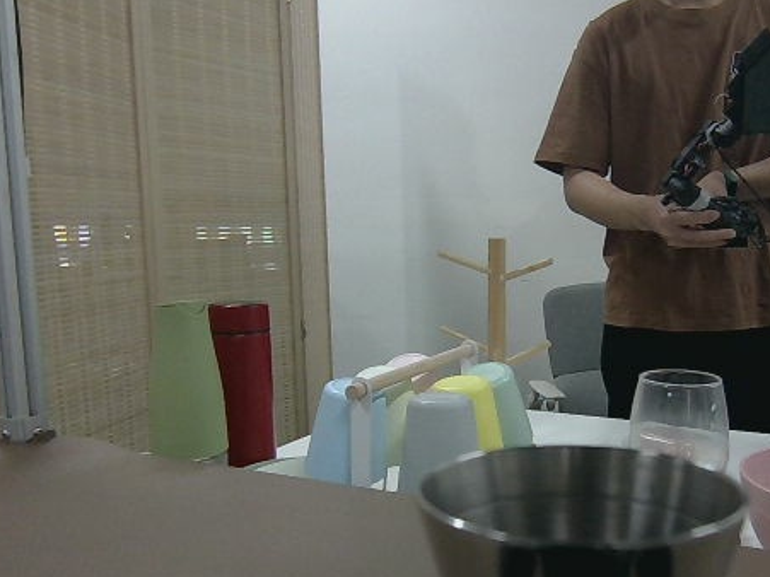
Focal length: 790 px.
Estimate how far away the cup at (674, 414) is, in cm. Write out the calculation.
Real size ≈ 7.1 cm
Endpoints: (632, 406), (727, 425)
Size in the image = sqrt((727 - 632)^2 + (425 - 406)^2) = 97 px
Depth = focal length * real size / size in the image = 790 * 7.1 / 97 = 57.8 cm
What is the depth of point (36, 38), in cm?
124.4
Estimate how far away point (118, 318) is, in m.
1.489
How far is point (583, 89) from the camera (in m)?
1.468
